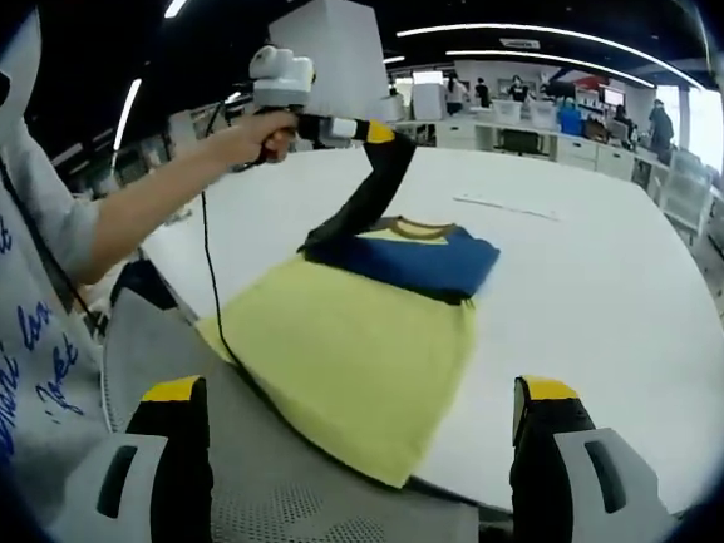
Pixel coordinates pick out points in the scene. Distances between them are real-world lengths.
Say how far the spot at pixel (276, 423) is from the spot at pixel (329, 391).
About 69 millimetres.

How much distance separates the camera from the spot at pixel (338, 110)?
About 2644 millimetres.

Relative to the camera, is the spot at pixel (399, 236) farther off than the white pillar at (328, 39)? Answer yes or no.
No.

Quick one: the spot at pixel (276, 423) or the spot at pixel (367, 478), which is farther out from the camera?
The spot at pixel (276, 423).

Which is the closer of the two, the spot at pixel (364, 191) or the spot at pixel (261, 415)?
The spot at pixel (261, 415).

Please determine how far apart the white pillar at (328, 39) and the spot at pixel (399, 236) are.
About 3027 millimetres.

